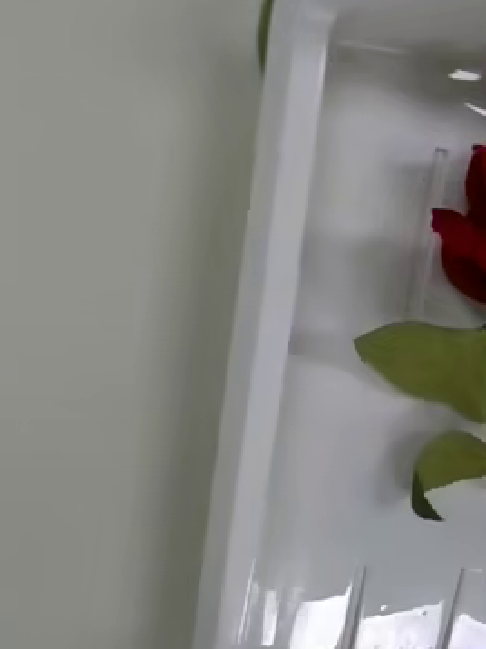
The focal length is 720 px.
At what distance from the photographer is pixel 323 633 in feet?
1.03

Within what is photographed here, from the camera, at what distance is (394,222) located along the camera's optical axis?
0.934 ft

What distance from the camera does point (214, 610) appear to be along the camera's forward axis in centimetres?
26.9

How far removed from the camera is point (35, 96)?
25.5 centimetres

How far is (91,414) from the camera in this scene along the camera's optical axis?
280mm

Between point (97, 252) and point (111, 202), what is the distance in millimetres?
19

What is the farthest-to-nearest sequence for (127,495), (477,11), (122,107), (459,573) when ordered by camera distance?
(459,573) > (127,495) > (122,107) > (477,11)

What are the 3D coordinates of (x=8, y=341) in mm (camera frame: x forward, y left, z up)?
(269, 90, -7)

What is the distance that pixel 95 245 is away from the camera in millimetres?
268

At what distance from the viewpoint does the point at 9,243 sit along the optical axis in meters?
0.26

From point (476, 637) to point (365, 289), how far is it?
0.589 ft

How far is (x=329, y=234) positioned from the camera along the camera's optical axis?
28.1 centimetres

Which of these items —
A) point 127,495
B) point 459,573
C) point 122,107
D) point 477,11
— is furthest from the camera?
point 459,573

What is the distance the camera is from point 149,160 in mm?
267

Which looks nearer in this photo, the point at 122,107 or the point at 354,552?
the point at 122,107

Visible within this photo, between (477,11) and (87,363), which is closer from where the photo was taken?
(477,11)

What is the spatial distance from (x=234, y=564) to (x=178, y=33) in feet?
0.64

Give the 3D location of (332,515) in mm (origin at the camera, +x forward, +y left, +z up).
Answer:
(304, -39, -83)

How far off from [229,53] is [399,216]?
8.8cm

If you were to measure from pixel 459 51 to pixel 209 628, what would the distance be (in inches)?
9.13

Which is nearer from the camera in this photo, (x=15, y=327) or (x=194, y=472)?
(x=15, y=327)

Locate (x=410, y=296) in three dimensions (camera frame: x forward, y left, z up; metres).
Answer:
(0.291, -0.067, 0.011)

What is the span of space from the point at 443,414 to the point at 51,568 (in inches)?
6.99
